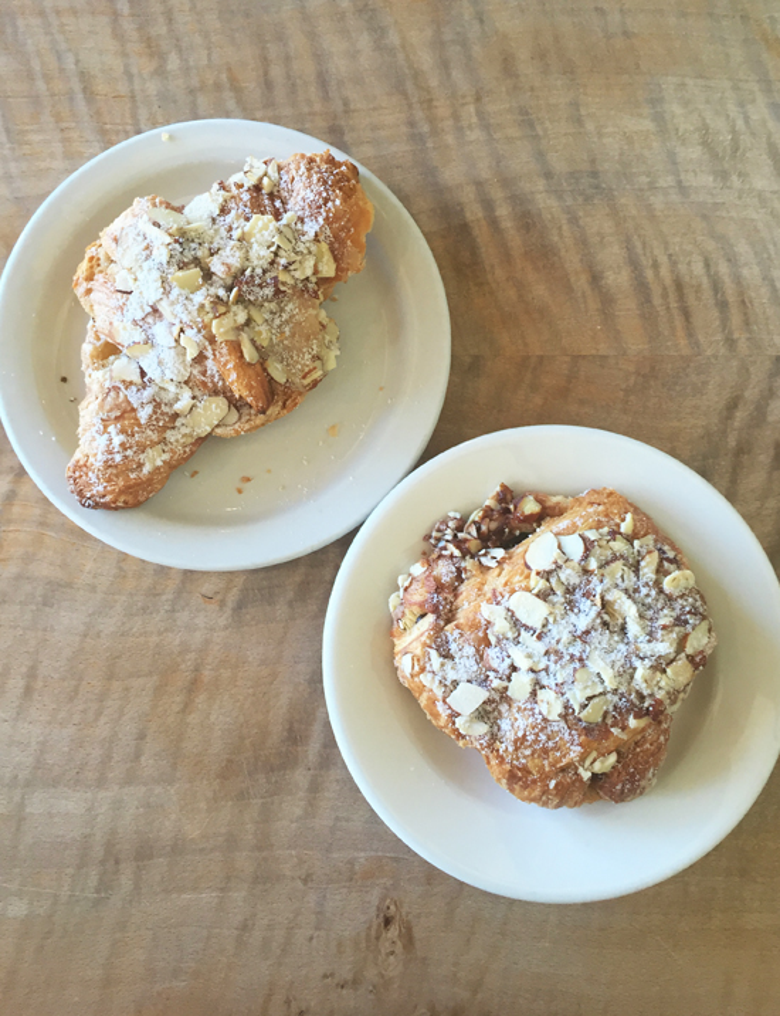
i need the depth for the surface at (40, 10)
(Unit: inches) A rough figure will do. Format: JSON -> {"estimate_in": 16}
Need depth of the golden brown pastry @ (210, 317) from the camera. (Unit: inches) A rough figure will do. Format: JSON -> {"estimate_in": 14}
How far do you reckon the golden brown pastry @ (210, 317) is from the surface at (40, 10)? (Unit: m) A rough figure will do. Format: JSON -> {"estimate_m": 0.16}
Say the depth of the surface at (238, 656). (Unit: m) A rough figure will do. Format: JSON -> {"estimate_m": 0.39}
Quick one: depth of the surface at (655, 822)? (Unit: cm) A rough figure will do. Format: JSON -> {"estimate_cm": 35}
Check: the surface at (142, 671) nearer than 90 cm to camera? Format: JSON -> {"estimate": true}
